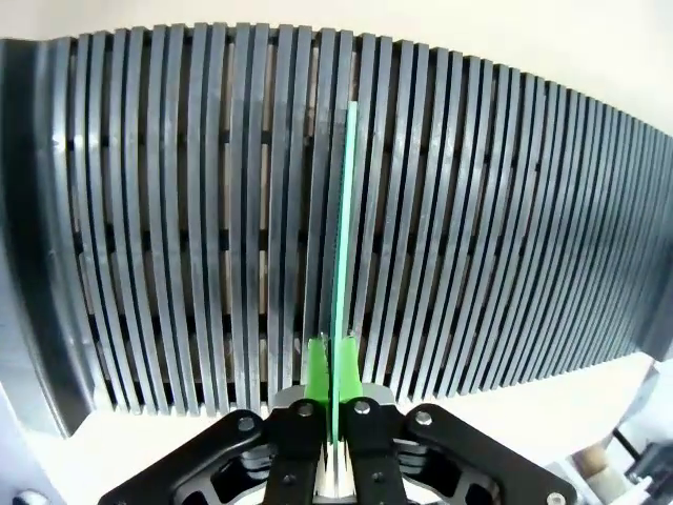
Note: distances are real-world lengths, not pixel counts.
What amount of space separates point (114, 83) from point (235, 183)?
6.0cm

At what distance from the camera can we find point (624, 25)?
16.5 cm

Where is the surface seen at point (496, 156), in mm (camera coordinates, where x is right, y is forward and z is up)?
(71, 154, 45)

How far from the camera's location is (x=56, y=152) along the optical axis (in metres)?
0.11

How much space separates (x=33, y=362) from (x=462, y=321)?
20.0cm

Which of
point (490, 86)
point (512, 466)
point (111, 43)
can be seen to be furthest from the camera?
point (490, 86)

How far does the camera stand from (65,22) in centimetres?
10.8

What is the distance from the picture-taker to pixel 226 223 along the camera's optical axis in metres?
0.14

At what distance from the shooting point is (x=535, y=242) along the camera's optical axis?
0.581ft

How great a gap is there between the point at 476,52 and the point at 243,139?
0.12 metres

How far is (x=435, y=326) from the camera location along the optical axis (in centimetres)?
17.9

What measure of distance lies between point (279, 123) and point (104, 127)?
66 mm

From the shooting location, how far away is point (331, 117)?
0.445ft

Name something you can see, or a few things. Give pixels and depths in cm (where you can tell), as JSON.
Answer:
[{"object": "black slotted rack", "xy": [505, 210], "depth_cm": 16.6}, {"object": "thin green circuit board", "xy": [344, 233]}]

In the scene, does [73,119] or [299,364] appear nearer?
[73,119]

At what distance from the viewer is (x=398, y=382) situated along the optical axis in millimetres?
187

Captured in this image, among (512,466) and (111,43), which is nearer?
(512,466)

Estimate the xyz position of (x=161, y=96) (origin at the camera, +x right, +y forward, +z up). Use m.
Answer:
(-0.062, 0.117, 0.057)
